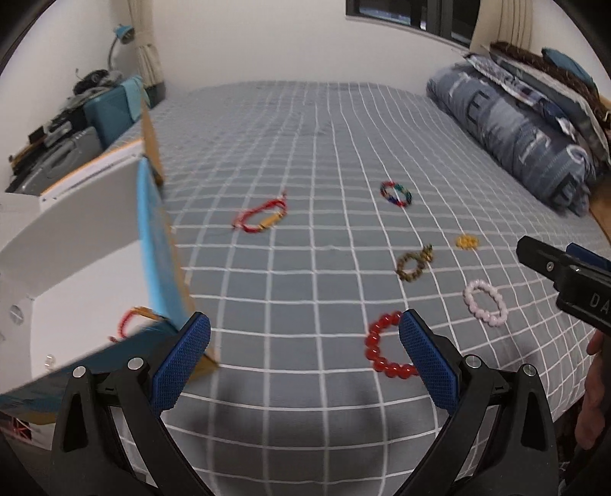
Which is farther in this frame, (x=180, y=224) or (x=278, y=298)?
(x=180, y=224)

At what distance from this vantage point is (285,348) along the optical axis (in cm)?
20.8

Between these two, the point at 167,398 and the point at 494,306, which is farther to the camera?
the point at 494,306

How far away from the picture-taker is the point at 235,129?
0.62 m

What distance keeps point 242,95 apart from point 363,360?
1.05 metres

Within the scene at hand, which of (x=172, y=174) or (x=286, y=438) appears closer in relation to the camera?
(x=286, y=438)

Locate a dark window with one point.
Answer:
[412, 15]

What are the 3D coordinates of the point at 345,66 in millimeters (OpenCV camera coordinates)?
(204, -896, 869)

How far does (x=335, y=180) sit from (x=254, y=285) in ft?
0.82

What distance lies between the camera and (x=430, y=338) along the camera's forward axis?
7.9 cm

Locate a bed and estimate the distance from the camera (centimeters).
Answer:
(305,126), 62.8 centimeters

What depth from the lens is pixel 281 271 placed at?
0.26 metres

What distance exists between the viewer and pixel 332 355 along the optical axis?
20.2cm

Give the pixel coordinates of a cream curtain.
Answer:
(147, 38)

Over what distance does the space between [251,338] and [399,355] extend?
14.6 cm

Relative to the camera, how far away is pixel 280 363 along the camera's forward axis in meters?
0.20

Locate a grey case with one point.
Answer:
(65, 160)

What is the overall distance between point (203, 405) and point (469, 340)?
279 mm

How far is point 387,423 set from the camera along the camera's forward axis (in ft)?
0.49

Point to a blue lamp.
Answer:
(124, 32)

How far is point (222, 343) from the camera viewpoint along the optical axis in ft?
0.68

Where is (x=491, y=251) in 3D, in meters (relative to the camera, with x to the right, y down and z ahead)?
(0.302, 0.001, 0.289)
